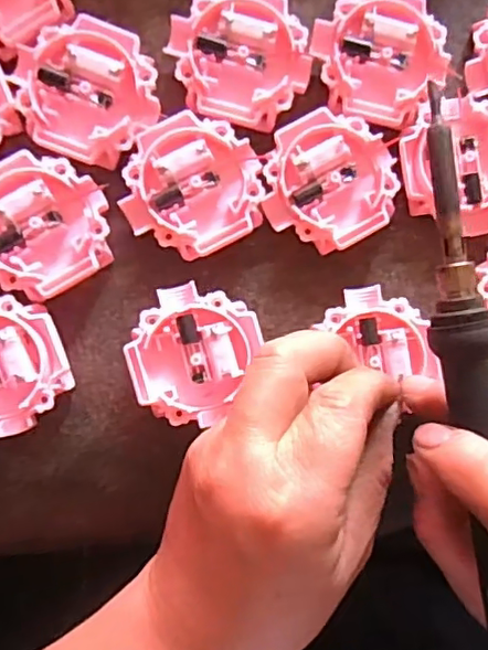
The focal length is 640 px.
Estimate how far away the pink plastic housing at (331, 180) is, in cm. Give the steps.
Edge pixels: (324, 106), (324, 255)
True span: about 6.1 cm
Span in the image = 255 - 106 = 149 px
Distance = focal length * true span / span in the image = 640 * 6.1 / 149 = 26.2 cm
